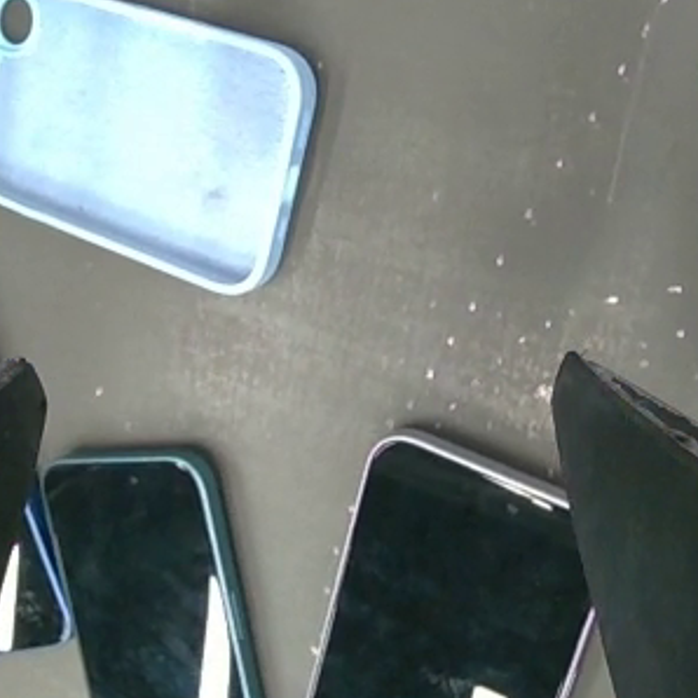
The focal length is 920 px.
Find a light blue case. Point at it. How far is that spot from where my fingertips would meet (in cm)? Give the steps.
Where the fingertips would meet: pixel (297, 378), depth ≈ 14.9 cm
Light blue case: pixel (146, 129), depth ≈ 29.3 cm
Forward = object depth - fingertip depth = 29.3 - 14.9 = 14.4 cm
Right of the fingertips ≈ -5.2 cm
Down from the fingertips ≈ -6.0 cm
Distance = √(forward² + right² + down²) = √(14.4² + (-5.2)² + (-6.0)²) = 16.4 cm
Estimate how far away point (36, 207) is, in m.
0.312
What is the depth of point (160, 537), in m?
0.302
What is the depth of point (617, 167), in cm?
23.4
